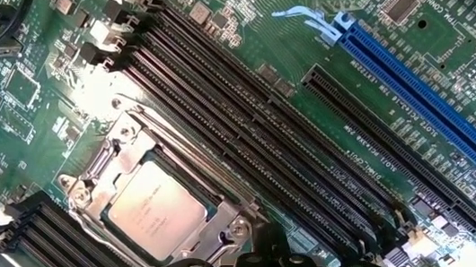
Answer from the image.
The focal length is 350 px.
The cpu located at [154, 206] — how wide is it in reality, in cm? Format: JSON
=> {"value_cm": 4.3}
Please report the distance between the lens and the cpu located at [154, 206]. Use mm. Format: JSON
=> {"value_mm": 168}
